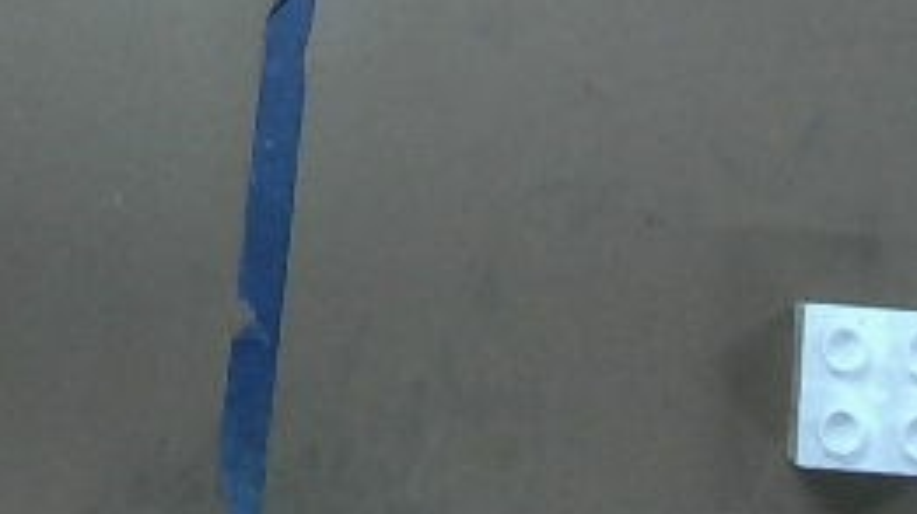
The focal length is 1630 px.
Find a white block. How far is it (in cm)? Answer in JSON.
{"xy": [876, 368], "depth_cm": 31.8}
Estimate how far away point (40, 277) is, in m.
0.34
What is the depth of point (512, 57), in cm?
34.9
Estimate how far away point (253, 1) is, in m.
0.35
